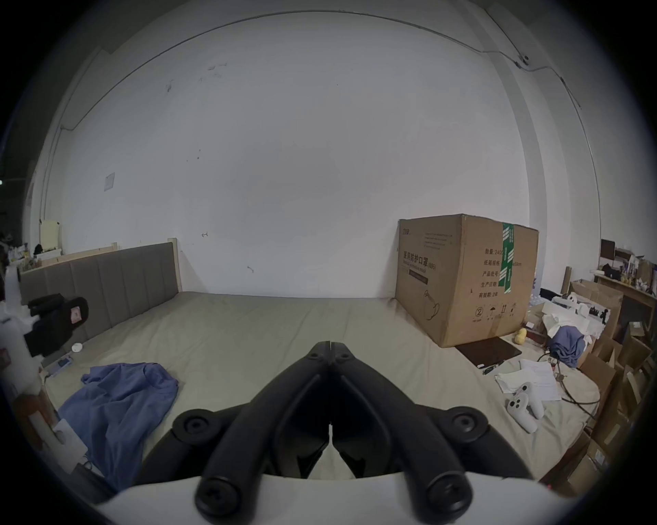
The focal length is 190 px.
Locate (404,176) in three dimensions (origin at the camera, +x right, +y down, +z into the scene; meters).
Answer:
(0.482, -0.544, 1.093)

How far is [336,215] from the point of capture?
3.716 feet

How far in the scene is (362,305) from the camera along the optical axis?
1073mm

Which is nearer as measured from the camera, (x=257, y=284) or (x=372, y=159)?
(x=372, y=159)

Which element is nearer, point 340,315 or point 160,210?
point 340,315

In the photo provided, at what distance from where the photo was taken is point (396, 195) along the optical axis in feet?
3.66

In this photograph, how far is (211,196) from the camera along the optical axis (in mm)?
1091

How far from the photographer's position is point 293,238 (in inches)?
45.35

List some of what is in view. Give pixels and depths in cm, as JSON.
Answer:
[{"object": "dark tablet", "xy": [489, 350], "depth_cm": 53.4}]

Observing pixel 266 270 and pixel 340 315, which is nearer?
pixel 340 315

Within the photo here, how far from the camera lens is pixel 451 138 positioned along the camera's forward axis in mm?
1032

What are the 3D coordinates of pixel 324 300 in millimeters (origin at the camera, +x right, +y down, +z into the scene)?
(-22, 223, 1148)

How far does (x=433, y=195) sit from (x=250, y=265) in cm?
127.0

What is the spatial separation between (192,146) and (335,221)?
119.7 cm

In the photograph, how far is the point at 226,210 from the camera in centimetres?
111.1

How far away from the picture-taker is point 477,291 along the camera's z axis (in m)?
0.58

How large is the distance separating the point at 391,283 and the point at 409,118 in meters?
1.14

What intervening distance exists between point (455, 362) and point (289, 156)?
131.8cm
